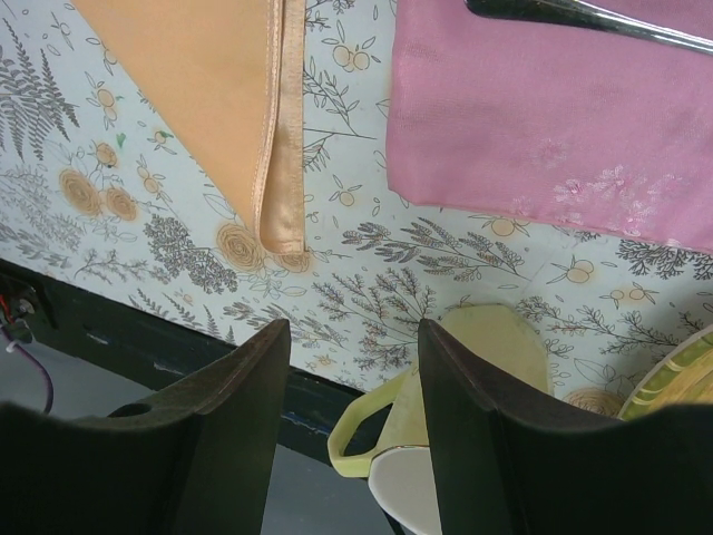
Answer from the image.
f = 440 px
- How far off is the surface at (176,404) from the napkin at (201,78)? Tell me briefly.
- Somewhere around 21.9 centimetres.
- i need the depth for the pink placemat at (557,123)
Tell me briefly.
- About 19.0 centimetres.
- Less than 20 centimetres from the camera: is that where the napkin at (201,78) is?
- no
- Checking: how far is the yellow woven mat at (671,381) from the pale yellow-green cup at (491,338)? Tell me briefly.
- My estimate is 8.6 centimetres.
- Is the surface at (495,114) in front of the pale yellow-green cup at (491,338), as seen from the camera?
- yes
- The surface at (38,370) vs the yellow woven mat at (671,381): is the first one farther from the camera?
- yes
